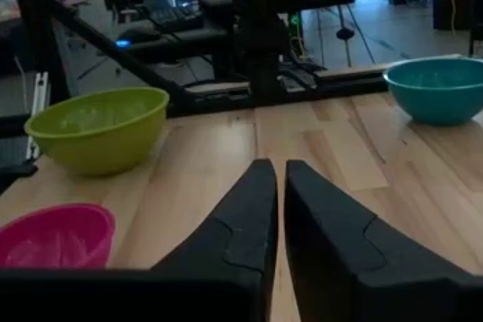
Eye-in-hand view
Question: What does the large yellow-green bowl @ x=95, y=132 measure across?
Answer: 5.9 in.

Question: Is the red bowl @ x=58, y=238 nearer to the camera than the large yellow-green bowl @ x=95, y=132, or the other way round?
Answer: The red bowl.

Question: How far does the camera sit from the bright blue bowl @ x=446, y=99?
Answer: 21.6 in.

